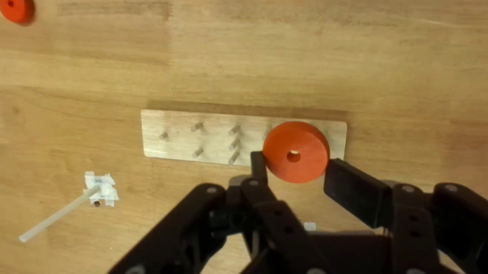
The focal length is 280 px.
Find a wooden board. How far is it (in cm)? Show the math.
Pixel: (175, 143)
Opposite edges: (241, 165), (244, 115)
Size in pixels = sqrt((244 - 241)**2 + (165 - 115)**2) = 50 px
Physical size ~ 5.4 cm
Depth = focal length * physical size / size in pixels = 280 * 5.4 / 50 = 30.2 cm
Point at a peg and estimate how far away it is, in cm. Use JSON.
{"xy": [199, 125], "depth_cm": 29.5}
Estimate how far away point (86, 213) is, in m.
0.372
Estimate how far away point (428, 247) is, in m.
0.079
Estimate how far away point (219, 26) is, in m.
0.279
